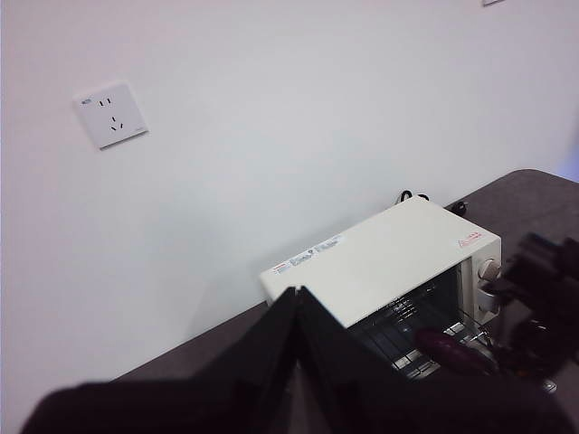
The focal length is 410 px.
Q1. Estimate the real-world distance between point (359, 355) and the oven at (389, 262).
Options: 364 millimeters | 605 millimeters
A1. 605 millimeters

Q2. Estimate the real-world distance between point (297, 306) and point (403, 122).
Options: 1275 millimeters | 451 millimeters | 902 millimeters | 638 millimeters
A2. 902 millimeters

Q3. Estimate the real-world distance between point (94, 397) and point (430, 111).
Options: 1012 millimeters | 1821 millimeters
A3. 1012 millimeters

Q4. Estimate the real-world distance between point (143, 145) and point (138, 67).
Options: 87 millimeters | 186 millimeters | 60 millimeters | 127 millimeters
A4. 127 millimeters

